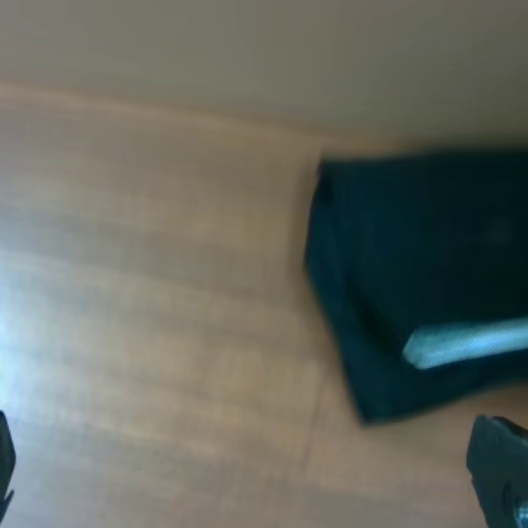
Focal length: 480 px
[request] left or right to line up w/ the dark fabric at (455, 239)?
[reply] For the dark fabric at (455, 239), it's right.
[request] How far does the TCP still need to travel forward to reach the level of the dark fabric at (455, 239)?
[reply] 0.343 m ahead.
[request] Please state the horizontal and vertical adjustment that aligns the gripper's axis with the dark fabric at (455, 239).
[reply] Move 0.189 m to the right and 0.094 m down.
